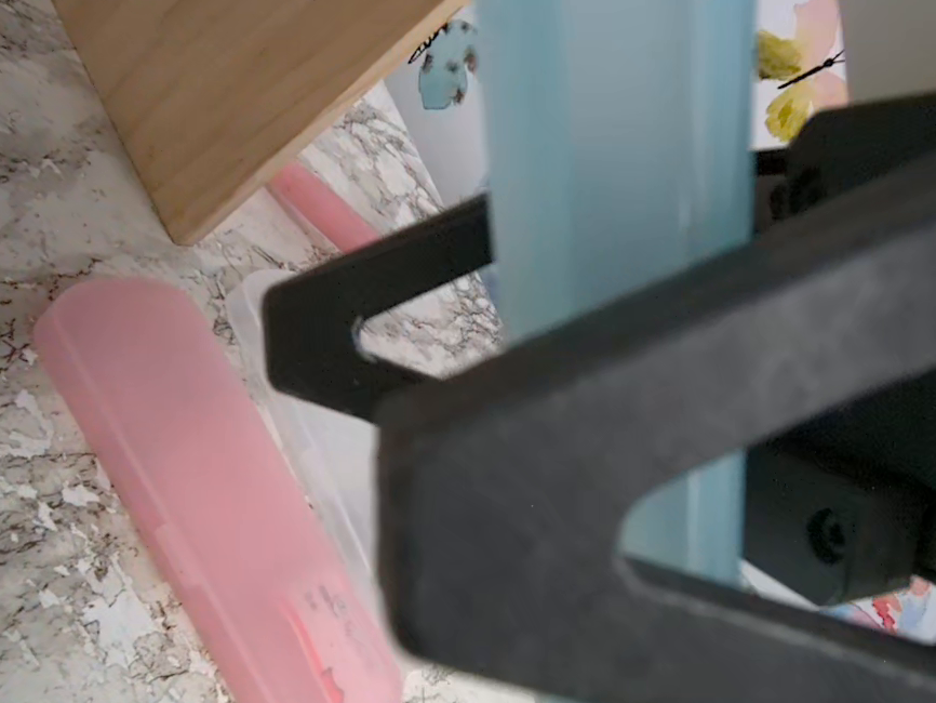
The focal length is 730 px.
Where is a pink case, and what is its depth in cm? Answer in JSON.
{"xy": [212, 518], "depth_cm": 29.8}
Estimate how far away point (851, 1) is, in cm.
11.2
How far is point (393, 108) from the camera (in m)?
0.675
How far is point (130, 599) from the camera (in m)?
0.274
